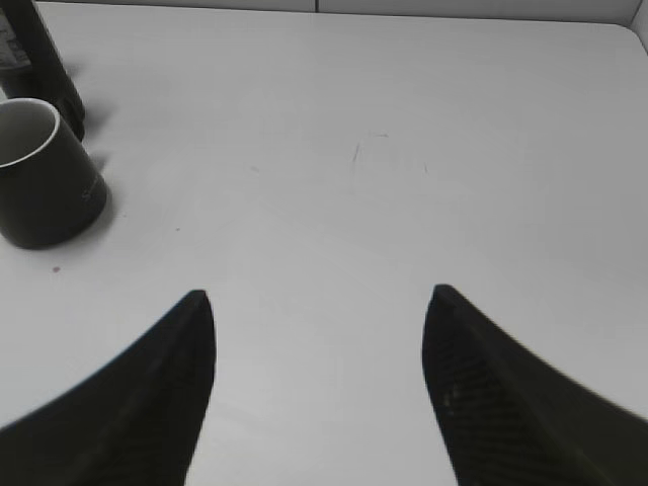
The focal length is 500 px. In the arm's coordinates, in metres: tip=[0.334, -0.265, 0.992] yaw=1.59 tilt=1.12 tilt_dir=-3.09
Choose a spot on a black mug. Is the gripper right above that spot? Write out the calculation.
Black mug: at (43, 177)
Spot straight below the gripper: below the picture
Offset right in the picture ~ -0.207 m
Offset up in the picture ~ 0.206 m
Picture right, in the arm's axes = (cos(yaw), sin(yaw)) = (cos(1.59), sin(1.59)) = (-0.019, 1.000)
Picture up, in the arm's axes = (-sin(yaw), cos(yaw)) = (-1.000, -0.019)
Move = offset right * picture right + offset up * picture up = -0.207 * (-0.019, 1.000) + 0.206 * (-1.000, -0.019) = (-0.202, -0.211) m
Goal = tip + move = (0.334, -0.265) + (-0.202, -0.211) = (0.132, -0.476) m
Distance to move = sqrt((-0.202)**2 + (-0.211)**2) = 0.292 m
Lined up (within 0.02 m)? 0.292 >= 0.02, so no
